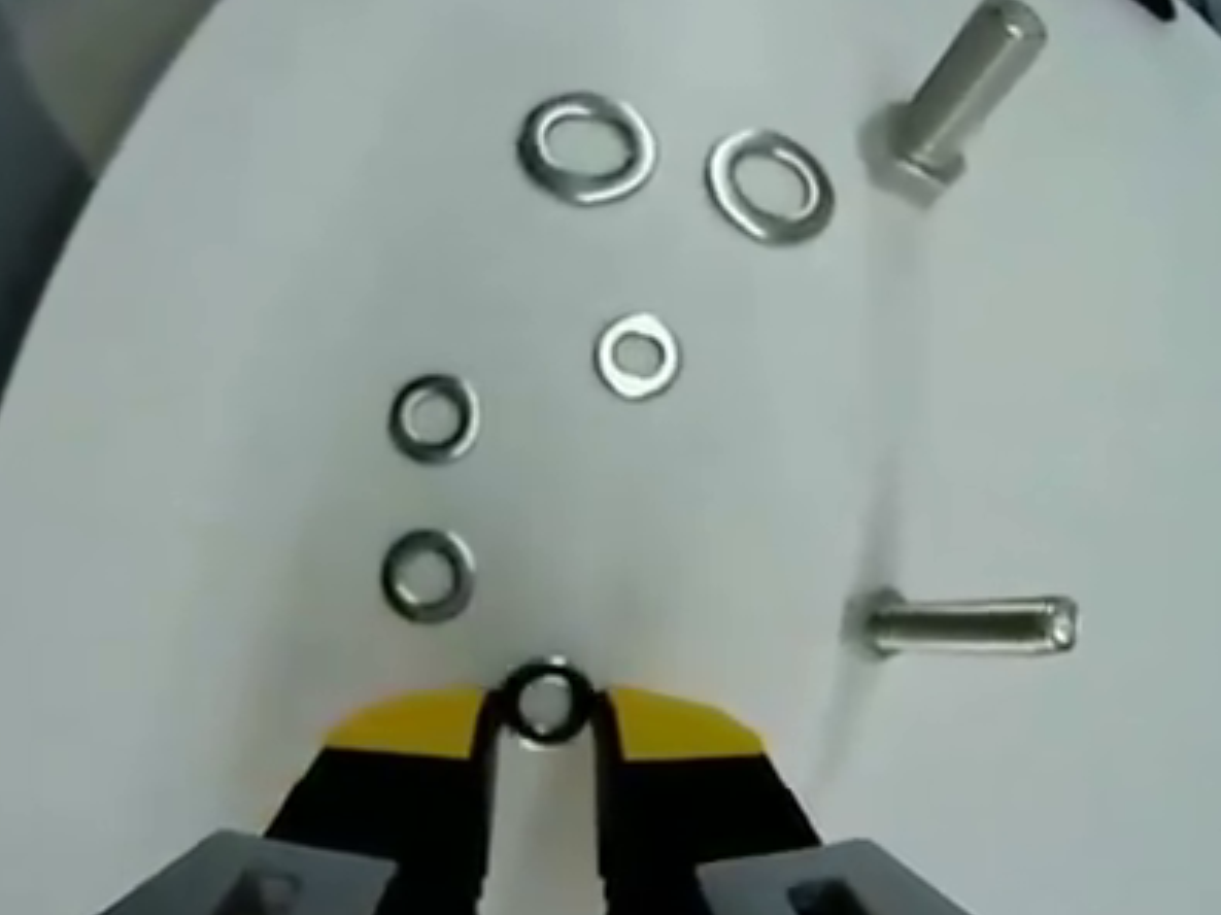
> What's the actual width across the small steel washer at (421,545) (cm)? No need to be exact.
About 2 centimetres.
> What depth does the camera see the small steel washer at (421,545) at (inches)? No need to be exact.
5 inches, roughly.
